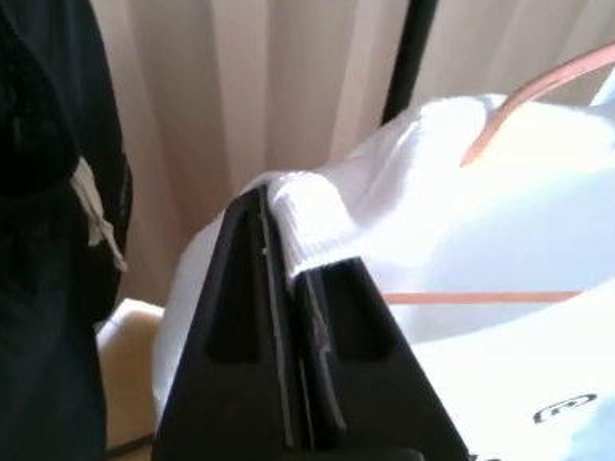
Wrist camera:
Please compare pixel 306,15 and pixel 146,236 and say which is nearer to the camera. Answer in a sentence. Answer: The nearer one is pixel 306,15.
Of pixel 146,92 and pixel 423,10, which has the smaller depth? Answer in a sentence. Answer: The closer one is pixel 423,10.
dist pixel 146,236 to pixel 146,92? Tell me briefly. Answer: Roughly 352 millimetres.
Is pixel 317,96 less than 500 millimetres from the camera? True or false? Answer: false
700 millimetres: is pixel 132,333 farther than that from the camera? True or false? Answer: true
Pixel 423,10 and pixel 306,15: distance? Tell me briefly. Answer: Somewhere around 404 millimetres.
Give the depth of pixel 154,256 relative to the camera. Answer in a sentence. Answer: Its depth is about 1085 millimetres.
Can you estimate how far pixel 154,256 is from pixel 132,333? Answer in a sentence. Answer: It comes to 202 millimetres.
